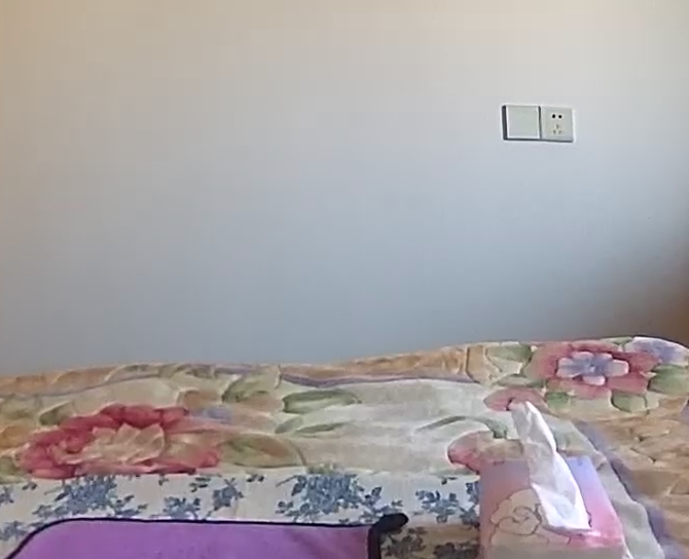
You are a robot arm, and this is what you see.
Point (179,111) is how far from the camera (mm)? 1797 mm.
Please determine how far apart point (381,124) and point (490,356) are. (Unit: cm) 86.1 cm.
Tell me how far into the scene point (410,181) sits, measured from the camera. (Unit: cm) 179.3 cm.
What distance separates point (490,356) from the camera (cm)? 107.2 cm.
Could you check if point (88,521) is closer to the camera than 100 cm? Yes.
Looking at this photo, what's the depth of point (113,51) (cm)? 178.2 cm.
